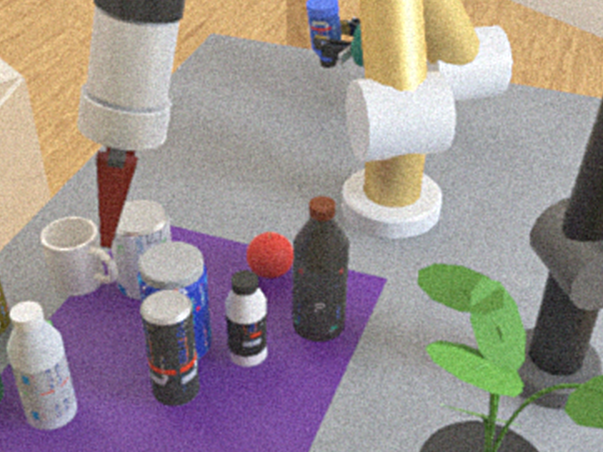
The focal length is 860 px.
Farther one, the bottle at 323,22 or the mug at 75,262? The bottle.
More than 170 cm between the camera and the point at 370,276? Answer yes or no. No.
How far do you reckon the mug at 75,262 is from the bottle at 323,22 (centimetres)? 61.8 cm.
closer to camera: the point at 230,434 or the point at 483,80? The point at 230,434.
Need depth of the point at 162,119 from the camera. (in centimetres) 64.9 cm.
